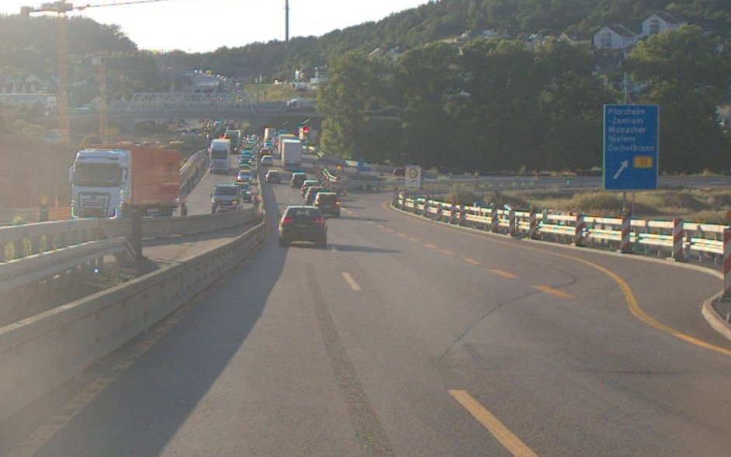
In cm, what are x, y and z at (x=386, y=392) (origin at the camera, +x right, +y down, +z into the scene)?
(18, 135, 1092)

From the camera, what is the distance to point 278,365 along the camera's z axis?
12.5 meters

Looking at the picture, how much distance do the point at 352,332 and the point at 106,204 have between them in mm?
50125

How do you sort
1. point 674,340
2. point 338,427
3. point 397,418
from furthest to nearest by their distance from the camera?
1. point 674,340
2. point 397,418
3. point 338,427

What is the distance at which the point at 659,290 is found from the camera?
26.2 m

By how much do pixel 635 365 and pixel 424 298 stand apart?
28.5 feet

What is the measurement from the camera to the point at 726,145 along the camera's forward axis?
58.0 feet

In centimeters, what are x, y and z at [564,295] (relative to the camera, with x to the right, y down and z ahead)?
(366, 117, 2335)

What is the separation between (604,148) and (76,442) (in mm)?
39440

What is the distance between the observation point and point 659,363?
530 inches

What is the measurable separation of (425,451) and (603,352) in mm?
6497

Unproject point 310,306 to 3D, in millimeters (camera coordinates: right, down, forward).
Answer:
(-858, 1151, 19314)

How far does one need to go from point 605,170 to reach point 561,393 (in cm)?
3579

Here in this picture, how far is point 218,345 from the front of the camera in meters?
14.2

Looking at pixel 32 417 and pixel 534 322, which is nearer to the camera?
pixel 32 417

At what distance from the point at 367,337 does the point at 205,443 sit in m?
7.04

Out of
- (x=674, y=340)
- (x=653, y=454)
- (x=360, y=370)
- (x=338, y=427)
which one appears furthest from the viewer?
(x=674, y=340)

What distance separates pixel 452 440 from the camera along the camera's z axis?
872 centimetres

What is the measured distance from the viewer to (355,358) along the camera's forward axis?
13288 millimetres

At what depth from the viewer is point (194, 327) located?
16.0 m

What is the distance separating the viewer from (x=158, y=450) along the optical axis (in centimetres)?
804

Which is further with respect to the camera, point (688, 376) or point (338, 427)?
point (688, 376)

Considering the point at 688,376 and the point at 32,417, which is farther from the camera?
the point at 688,376
